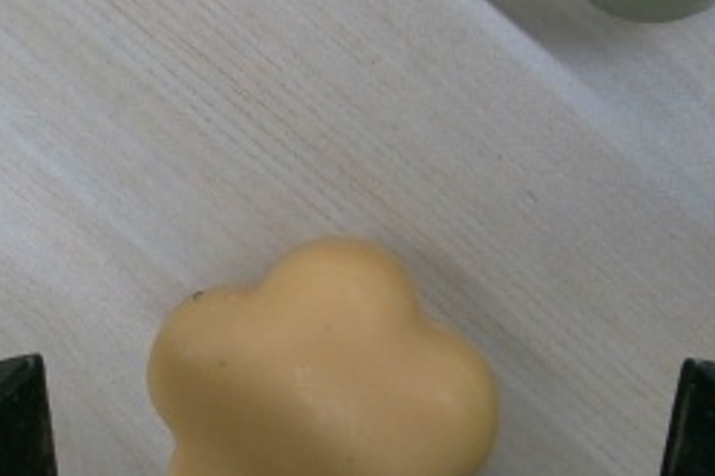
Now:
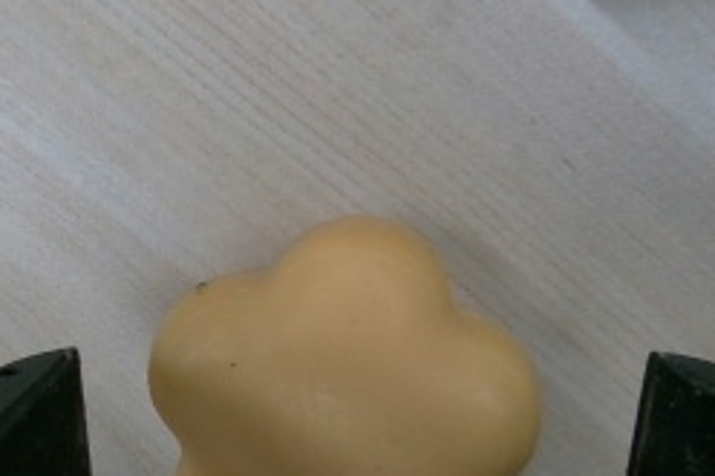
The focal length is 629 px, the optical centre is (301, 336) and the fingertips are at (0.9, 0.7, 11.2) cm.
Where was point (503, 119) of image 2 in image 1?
[473, 155]
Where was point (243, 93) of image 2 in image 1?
[241, 127]
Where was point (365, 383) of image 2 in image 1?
[340, 383]
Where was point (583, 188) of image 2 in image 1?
[545, 218]
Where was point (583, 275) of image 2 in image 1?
[545, 296]
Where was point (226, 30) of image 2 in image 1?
[228, 71]
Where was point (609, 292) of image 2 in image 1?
[568, 312]
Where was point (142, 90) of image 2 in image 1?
[152, 123]
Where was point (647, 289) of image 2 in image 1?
[603, 310]
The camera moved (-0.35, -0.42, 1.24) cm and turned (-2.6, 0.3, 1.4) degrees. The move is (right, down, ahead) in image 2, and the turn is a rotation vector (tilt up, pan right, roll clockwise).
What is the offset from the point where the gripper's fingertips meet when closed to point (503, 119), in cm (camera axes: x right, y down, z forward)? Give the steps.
In image 1: (473, 155)
Lens distortion: small
Without the rotation = (473, 155) rotated by (2.6, -0.3, -1.4) degrees = (467, 120)
Parallax in x = 467 − 503 = -36 px
Pixels from centre = 467 − 301 = 166 px
Depth = (focal length × move right − pixels from centre × move ahead) ÷ parallax = (629 × (-0.35) − 166 × 1.24) ÷ (-36) = (-220.15 − 205.84) ÷ (-36) = -425.99 ÷ (-36) = 11.8 cm
Right of the camera = (x − centre x) × depth ÷ focal length = (503 − 301) × 11.8 ÷ 629 = 3.8 cm
Down from the camera = (y − centre y) × depth ÷ focal length = (119 − 336) × 11.8 ÷ 629 = -4.1 cm
From the fingertips = (right, down, depth) − fingertips = (3.8, -4.1, 11.8) − (0.9, 0.7, 11.2) = (2.9, -4.8, 0.6) cm
Would closing now pinch that exact spot? no
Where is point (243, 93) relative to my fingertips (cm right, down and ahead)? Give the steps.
In image 1: (241, 127)
Lens distortion: small, but the point shifts too little to triangulate reliably
Estimated depth ≈ 12.1 cm
Right of the camera = (x − centre x) × depth ÷ focal length = (243 − 301) × 12.1 ÷ 629 = -1.1 cm
Down from the camera = (y − centre y) × depth ÷ focal length = (93 − 336) × 12.1 ÷ 629 = -4.7 cm
From the fingertips = (right, down, depth) − fingertips = (-1.1, -4.7, 12.1) − (0.9, 0.7, 11.2) = (-2.0, -5.4, 0.9) cm
Would closing now pinch that exact spot? no
